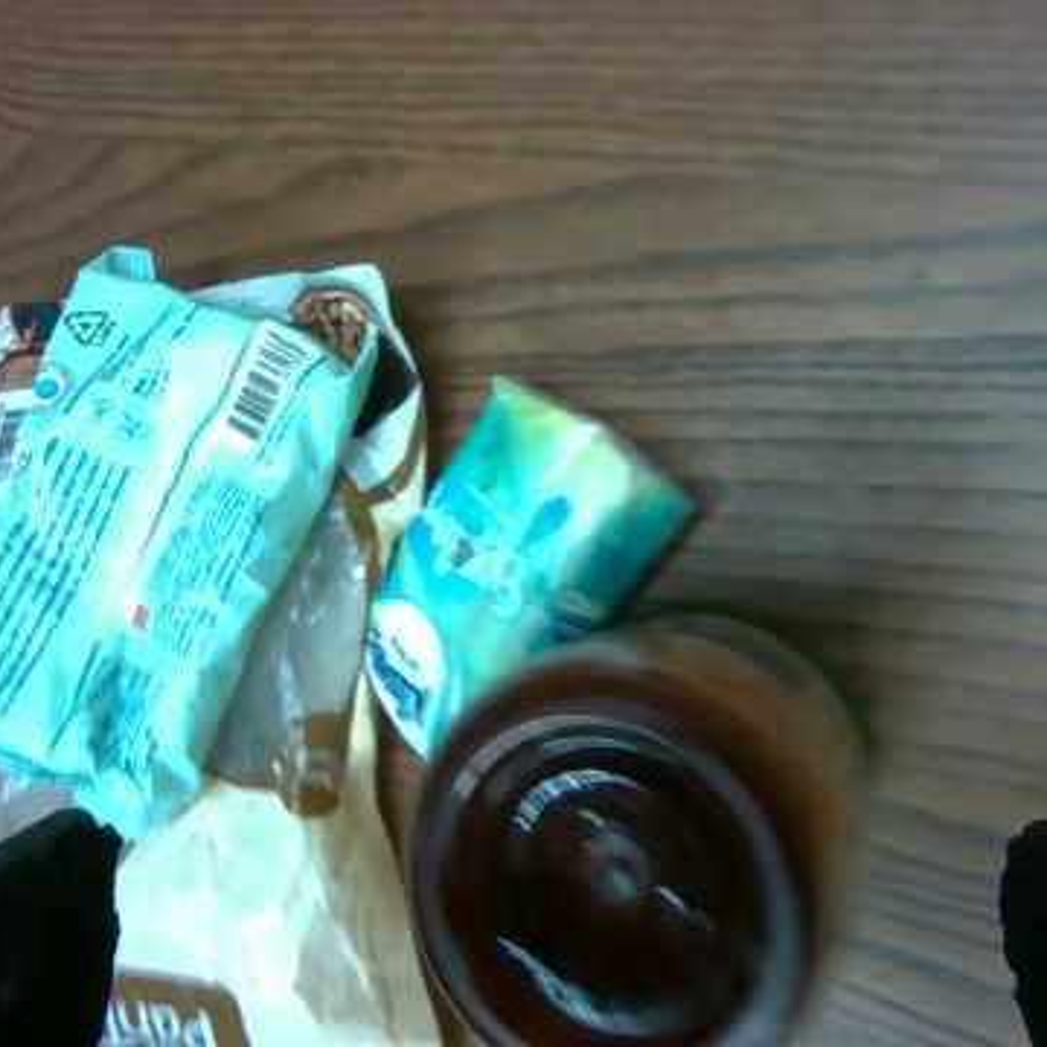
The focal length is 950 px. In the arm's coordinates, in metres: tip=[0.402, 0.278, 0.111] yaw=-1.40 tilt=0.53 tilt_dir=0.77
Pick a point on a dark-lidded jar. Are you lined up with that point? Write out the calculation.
Dark-lidded jar: pixel (606, 844)
Spot straight below the gripper: (660, 779)
Offset right in the image ≈ -0.008 m
Offset up in the image ≈ -0.010 m
Image right, in the arm's axes = (cos(yaw), sin(yaw)) = (cos(-1.40), sin(-1.40)) = (0.170, -0.985)
Image up, in the arm's axes = (-sin(yaw), cos(yaw)) = (0.985, 0.170)
Move = offset right × image right + offset up × image up = -0.008 × (0.170, -0.985) + (-0.010) × (0.985, 0.170) = (-0.011, 0.006) m
New position = tip + move = (0.402, 0.278) + (-0.011, 0.006) = (0.391, 0.284) m
Length of the move = √((-0.011)² + 0.006²) = 0.013 m
Lined up (within 0.02 m)? 0.013 < 0.02, so yes
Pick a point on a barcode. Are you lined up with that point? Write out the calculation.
Barcode: pixel (269, 385)
Spot straight below the gripper: (660, 779)
Offset right in the image ≈ -0.099 m
Offset up in the image ≈ 0.064 m
Image right, in the arm's axes = (cos(yaw), sin(yaw)) = (cos(-1.40), sin(-1.40)) = (0.170, -0.985)
Image up, in the arm's axes = (-sin(yaw), cos(yaw)) = (0.985, 0.170)
Move = offset right × image right + offset up × image up = -0.099 × (0.170, -0.985) + 0.064 × (0.985, 0.170) = (0.046, 0.108) m
New position = tip + move = (0.402, 0.278) + (0.046, 0.108) = (0.448, 0.386) m
Length of the move = √(0.046² + 0.108²) = 0.117 m
Lined up (within 0.02 m)? 0.117 ≥ 0.02, so no
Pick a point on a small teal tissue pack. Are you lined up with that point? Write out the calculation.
Small teal tissue pack: pixel (519, 554)
Spot straight below the gripper: (660, 779)
Offset right in the image ≈ -0.040 m
Offset up in the image ≈ 0.028 m
Image right, in the arm's axes = (cos(yaw), sin(yaw)) = (cos(-1.40), sin(-1.40)) = (0.170, -0.985)
Image up, in the arm's axes = (-sin(yaw), cos(yaw)) = (0.985, 0.170)
Move = offset right × image right + offset up × image up = -0.040 × (0.170, -0.985) + 0.028 × (0.985, 0.170) = (0.021, 0.044) m
New position = tip + move = (0.402, 0.278) + (0.021, 0.044) = (0.423, 0.322) m
Length of the move = √(0.021² + 0.044²) = 0.049 m
Lined up (within 0.02 m)? 0.049 ≥ 0.02, so no
